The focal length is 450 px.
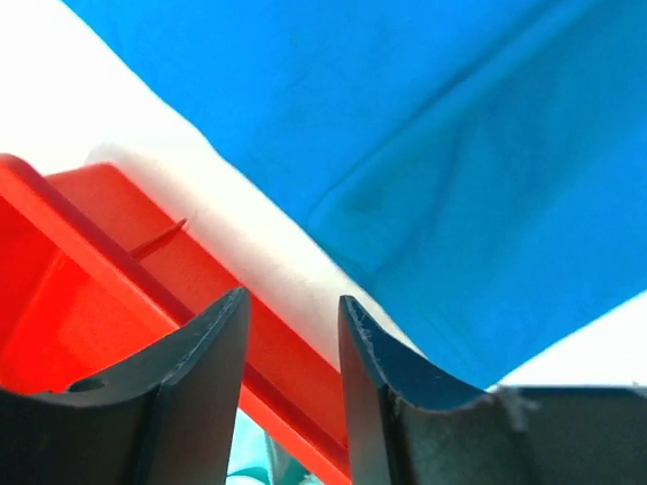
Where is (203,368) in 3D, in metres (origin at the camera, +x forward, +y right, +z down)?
(0.090, -0.024, 0.026)

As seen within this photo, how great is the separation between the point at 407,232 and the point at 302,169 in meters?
0.060

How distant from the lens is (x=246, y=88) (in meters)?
0.216

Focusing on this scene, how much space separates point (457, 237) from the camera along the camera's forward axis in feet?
0.702

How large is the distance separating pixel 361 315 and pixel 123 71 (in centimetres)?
19.3

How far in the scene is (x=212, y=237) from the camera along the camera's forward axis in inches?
10.02

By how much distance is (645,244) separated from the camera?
193 millimetres

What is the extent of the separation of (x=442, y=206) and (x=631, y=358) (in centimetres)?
11.6

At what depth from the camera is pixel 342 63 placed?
0.200 m

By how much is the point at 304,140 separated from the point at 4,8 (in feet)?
0.593

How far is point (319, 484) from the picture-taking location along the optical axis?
0.748ft

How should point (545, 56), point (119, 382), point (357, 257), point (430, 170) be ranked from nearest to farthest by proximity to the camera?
point (119, 382) → point (545, 56) → point (430, 170) → point (357, 257)

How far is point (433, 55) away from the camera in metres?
0.188

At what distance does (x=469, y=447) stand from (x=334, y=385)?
0.219 m

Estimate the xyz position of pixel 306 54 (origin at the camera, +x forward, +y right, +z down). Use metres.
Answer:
(0.203, -0.008, -0.084)

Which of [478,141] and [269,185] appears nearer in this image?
[478,141]

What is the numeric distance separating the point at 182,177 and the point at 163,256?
0.050 metres

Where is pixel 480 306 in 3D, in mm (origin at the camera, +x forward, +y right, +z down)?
(223, 77, 32)

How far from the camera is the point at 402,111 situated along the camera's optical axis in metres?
0.200

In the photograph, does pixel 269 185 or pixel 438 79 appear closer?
pixel 438 79

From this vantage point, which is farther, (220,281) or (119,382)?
(220,281)

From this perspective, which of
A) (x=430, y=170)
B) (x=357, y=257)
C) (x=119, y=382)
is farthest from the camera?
(x=357, y=257)

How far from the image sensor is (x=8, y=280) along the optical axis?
0.263 metres
